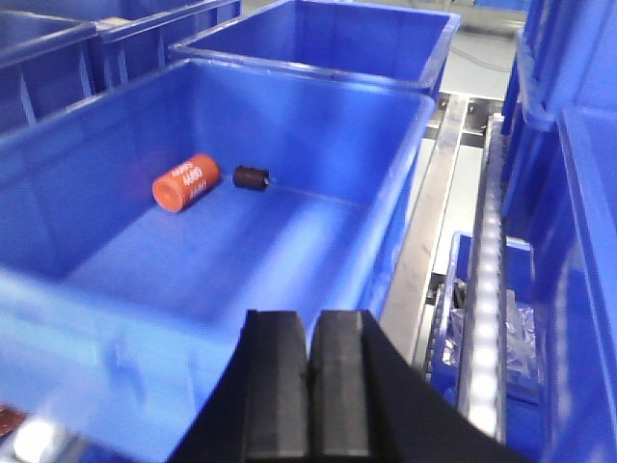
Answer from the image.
estimated width of the cylindrical capacitor @ (176,188):
46 mm
closer to viewer the cylindrical capacitor @ (176,188) vs the blue bin @ (341,40):
the cylindrical capacitor
spatial distance the blue bin @ (341,40) to the cylindrical capacitor @ (176,188):
624 mm
the ribbed blue crate @ (45,77) range from camera:
603 mm
